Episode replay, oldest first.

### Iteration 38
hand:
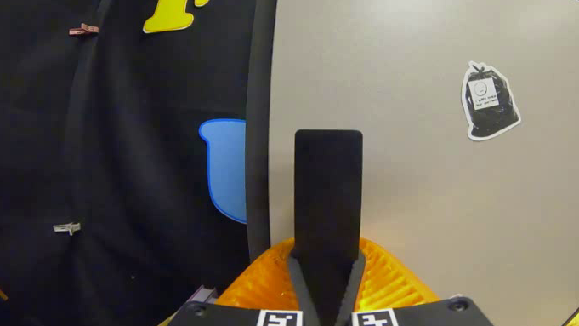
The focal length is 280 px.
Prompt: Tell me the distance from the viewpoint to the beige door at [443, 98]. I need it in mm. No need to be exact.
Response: about 135 millimeters

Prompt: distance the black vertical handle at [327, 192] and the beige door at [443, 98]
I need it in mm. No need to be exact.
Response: about 93 millimeters

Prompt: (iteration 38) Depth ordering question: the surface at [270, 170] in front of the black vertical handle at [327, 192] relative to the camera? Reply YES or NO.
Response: NO


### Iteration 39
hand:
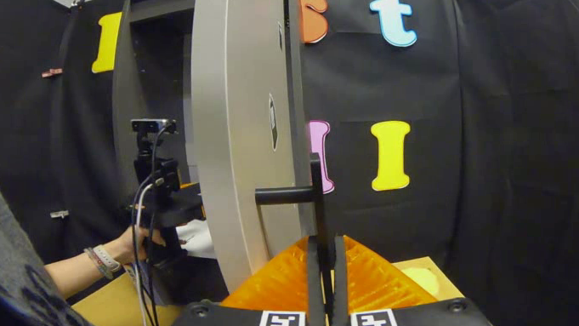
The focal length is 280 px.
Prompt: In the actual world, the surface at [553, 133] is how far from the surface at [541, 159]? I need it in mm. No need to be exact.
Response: about 105 millimeters

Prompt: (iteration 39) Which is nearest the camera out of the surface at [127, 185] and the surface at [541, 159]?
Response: the surface at [127, 185]

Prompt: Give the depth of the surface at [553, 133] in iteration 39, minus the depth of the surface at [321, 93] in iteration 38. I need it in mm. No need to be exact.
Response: 354 millimeters

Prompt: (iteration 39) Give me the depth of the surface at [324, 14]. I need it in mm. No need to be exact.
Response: about 892 millimeters

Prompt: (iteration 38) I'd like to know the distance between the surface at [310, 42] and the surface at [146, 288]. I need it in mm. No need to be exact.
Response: about 1008 millimeters

